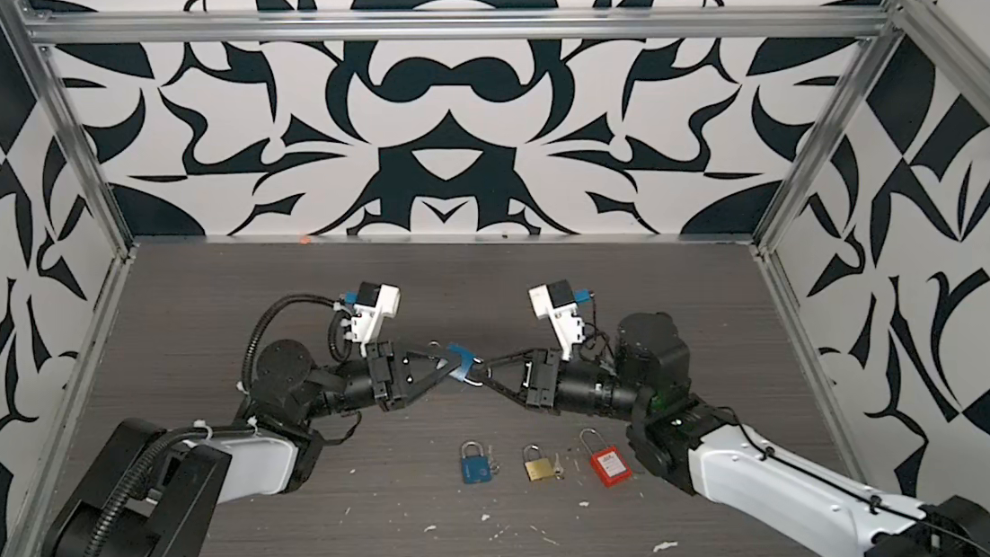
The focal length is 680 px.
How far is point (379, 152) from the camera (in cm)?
115.1
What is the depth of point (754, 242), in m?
1.28
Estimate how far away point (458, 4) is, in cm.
94.5
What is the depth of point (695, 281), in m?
1.23
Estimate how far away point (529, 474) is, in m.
0.95
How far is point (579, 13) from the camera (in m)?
0.96
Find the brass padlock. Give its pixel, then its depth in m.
(537, 466), 0.965 m
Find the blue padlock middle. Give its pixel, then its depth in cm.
(477, 468), 95.0 cm
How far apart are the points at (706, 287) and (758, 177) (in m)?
0.21
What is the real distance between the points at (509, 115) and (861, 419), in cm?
71.6
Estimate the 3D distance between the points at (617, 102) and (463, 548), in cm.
72.0
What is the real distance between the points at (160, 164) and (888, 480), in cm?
122.3
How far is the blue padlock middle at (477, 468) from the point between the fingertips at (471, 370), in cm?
23.1
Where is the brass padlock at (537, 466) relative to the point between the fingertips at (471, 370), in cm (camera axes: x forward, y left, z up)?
18.8, -11.0, -15.2
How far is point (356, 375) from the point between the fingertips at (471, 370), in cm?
13.1
